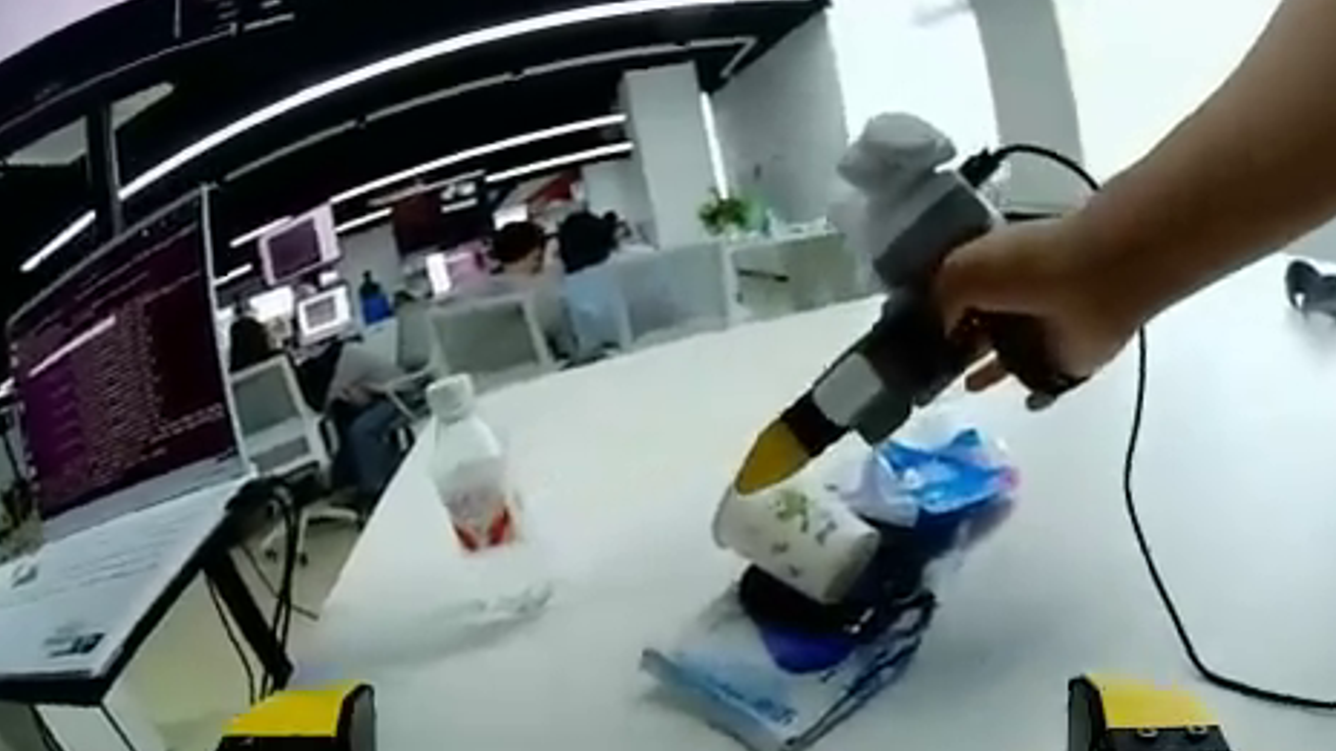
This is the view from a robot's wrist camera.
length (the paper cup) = 92 millimeters
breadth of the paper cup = 59 millimeters
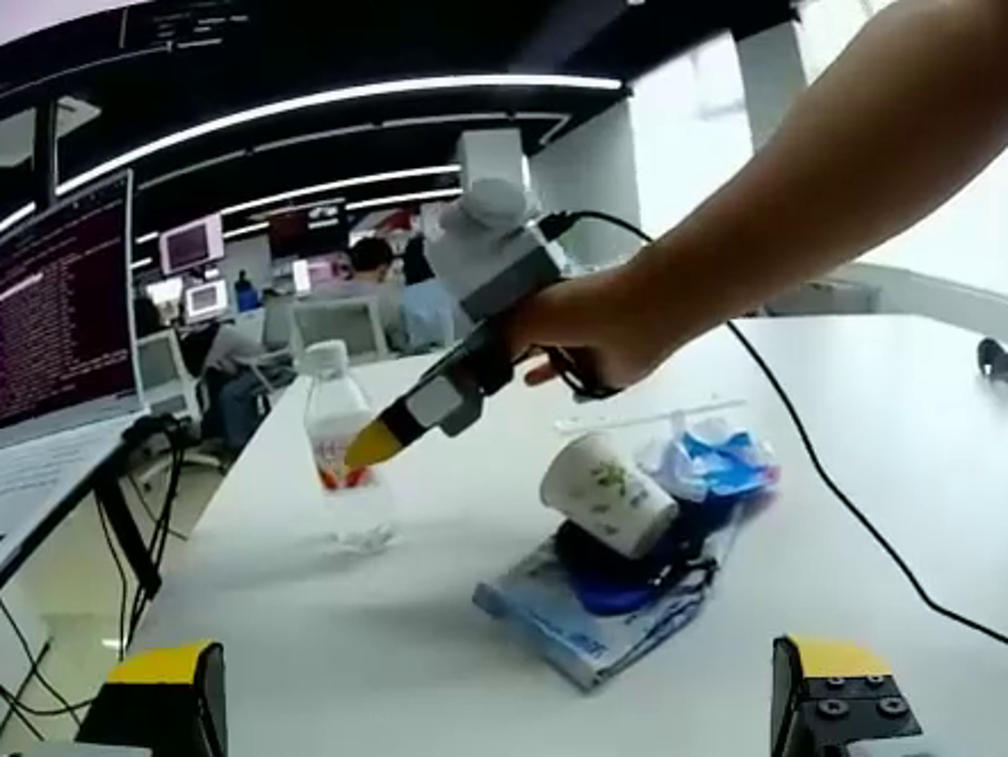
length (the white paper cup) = 92 millimeters
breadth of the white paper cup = 60 millimeters
